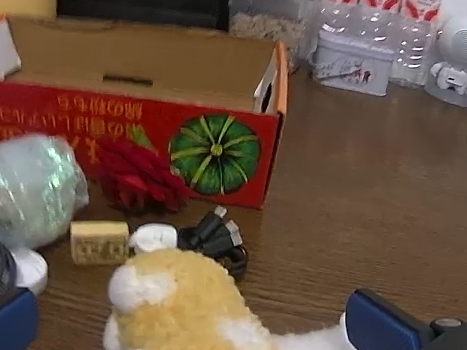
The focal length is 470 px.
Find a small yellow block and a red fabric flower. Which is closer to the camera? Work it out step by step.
Small yellow block: at (95, 242), depth ≈ 24.9 cm
Red fabric flower: at (137, 179), depth ≈ 28.0 cm
Compare the depths: 24.9 < 28.0
Closer: small yellow block
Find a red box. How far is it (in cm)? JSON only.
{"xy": [95, 64], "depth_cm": 52.4}
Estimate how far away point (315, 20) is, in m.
0.652
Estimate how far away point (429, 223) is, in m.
0.327
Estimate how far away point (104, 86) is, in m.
0.509
